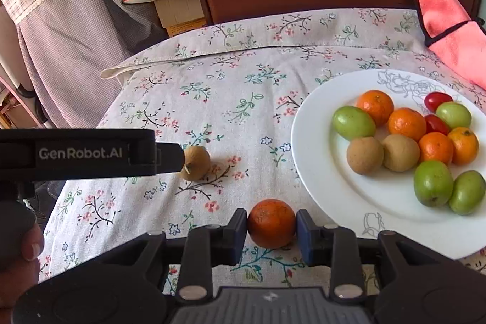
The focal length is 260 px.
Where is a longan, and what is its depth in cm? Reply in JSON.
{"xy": [196, 163], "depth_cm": 20.7}
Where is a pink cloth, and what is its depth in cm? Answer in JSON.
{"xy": [462, 46], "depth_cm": 27.6}
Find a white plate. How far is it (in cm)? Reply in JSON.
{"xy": [345, 198], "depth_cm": 17.4}
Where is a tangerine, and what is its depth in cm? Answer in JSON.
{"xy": [271, 224], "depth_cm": 13.1}
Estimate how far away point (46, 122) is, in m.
0.563
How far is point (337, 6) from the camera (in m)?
0.343
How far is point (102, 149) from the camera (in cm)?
8.7
